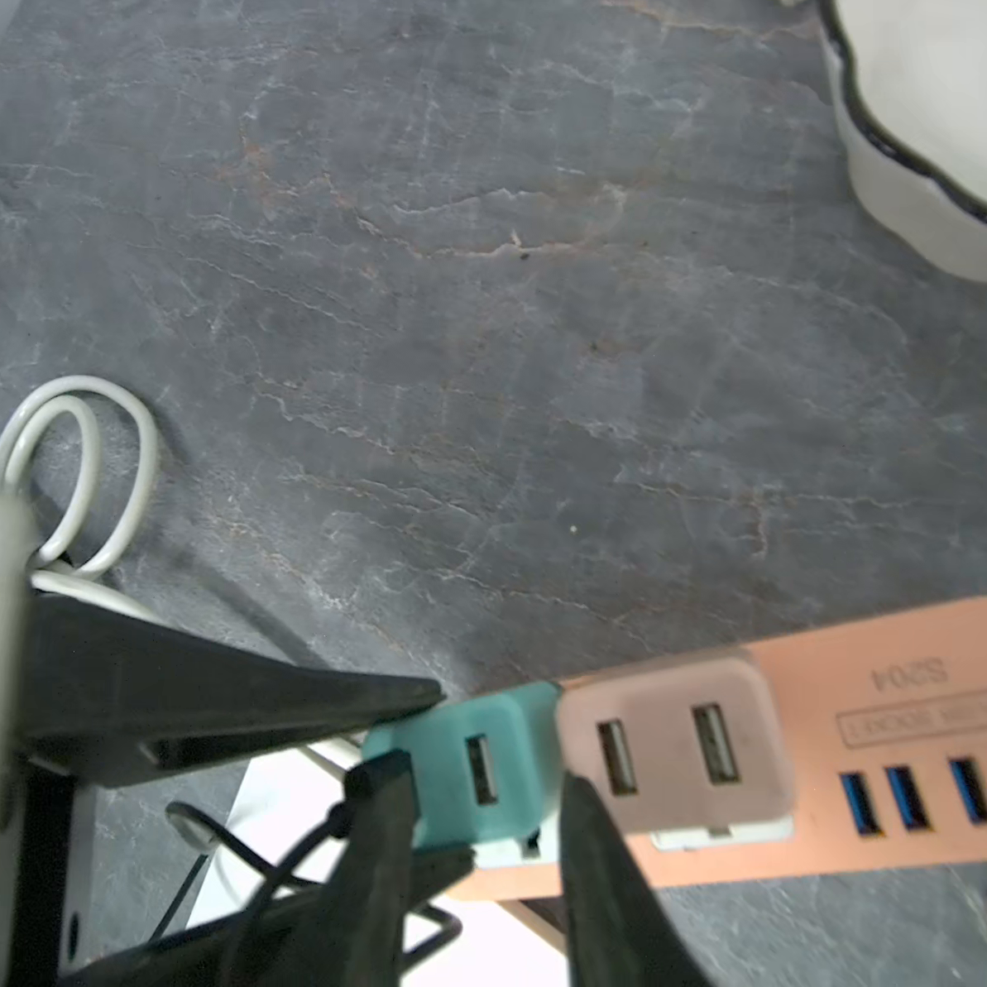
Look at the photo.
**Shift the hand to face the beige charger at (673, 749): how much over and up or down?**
0.033 meters to the right, 0.003 meters up

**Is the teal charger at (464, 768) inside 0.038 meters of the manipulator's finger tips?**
yes

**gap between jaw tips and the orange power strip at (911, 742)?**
0.102 meters

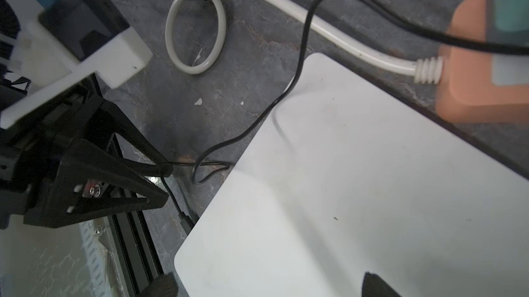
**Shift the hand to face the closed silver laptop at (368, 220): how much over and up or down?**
0.056 meters to the right, 0.003 meters up

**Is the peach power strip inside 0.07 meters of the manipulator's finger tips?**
no

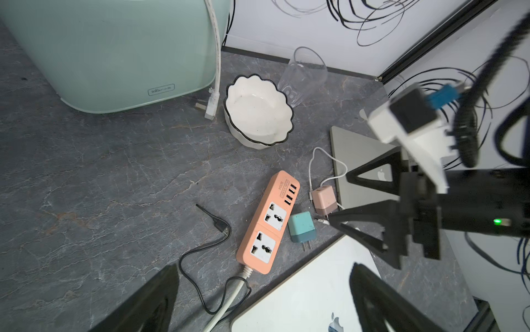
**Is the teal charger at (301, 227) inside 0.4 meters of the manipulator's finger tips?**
yes

